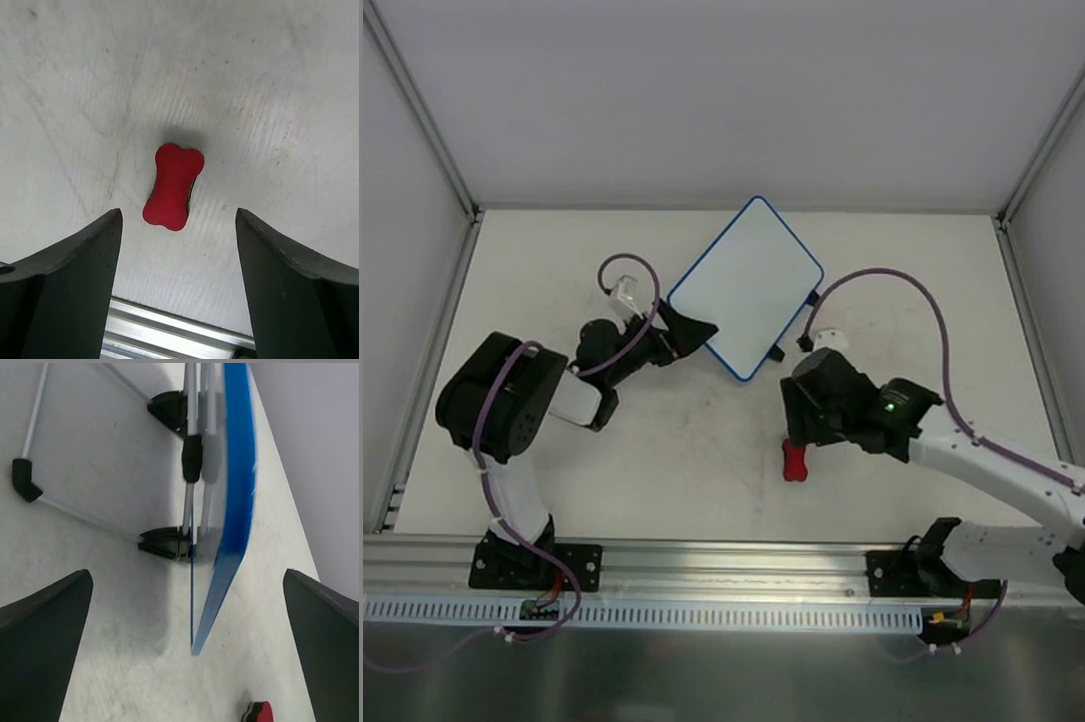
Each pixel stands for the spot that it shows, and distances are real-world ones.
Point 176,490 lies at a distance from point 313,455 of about 508 mm.
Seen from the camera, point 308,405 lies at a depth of 704 mm.
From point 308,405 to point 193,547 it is 591 mm.
